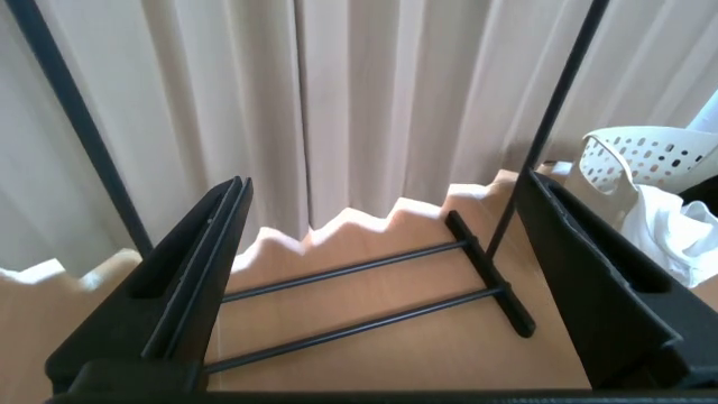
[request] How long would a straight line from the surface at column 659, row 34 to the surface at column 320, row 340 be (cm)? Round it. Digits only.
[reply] 122
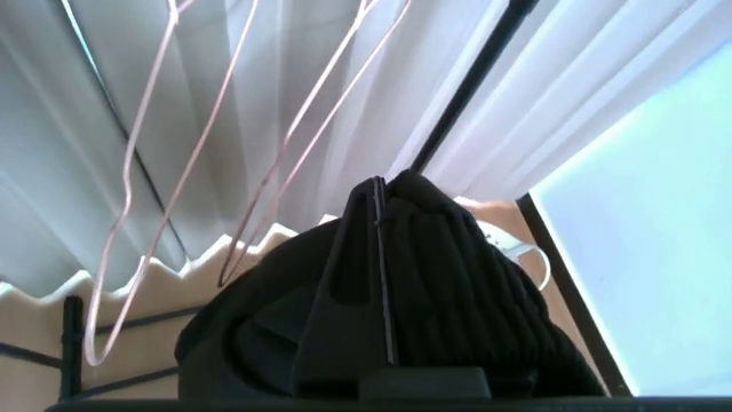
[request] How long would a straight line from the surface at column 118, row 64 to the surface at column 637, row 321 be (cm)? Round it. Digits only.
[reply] 164
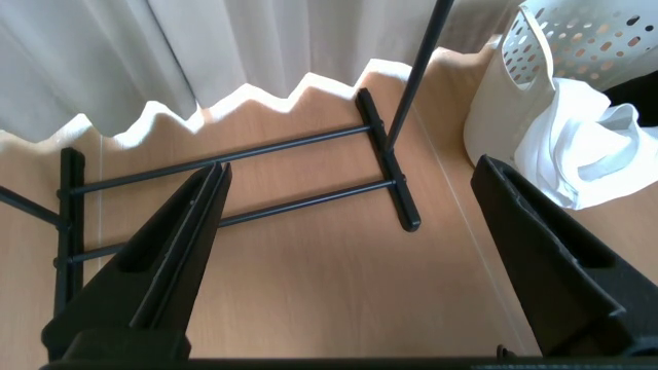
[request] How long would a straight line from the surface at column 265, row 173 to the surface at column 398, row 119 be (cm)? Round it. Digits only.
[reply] 35
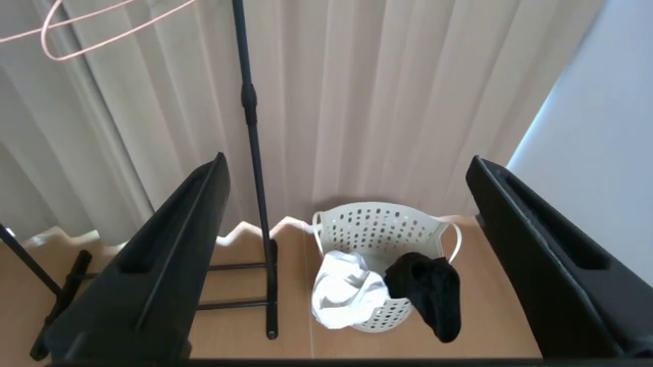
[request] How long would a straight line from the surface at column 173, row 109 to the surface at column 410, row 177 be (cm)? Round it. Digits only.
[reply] 93
